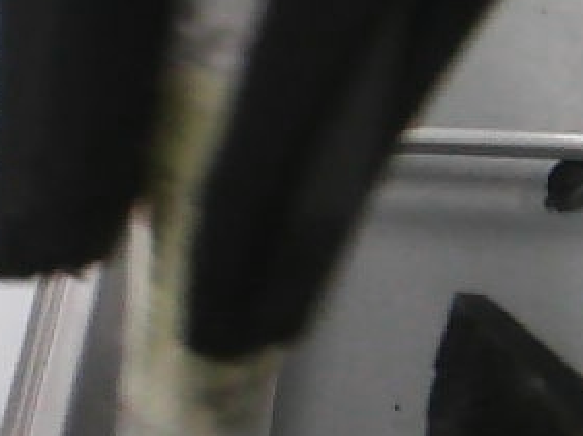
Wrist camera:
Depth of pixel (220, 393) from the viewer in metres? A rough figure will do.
0.1 meters
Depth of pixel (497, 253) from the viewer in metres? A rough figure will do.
1.2 meters
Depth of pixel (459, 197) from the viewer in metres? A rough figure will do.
1.2 meters
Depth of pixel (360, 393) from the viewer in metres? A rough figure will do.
1.2 meters
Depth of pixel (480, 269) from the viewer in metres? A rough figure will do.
1.2 meters
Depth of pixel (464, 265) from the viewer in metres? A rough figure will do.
1.2 meters
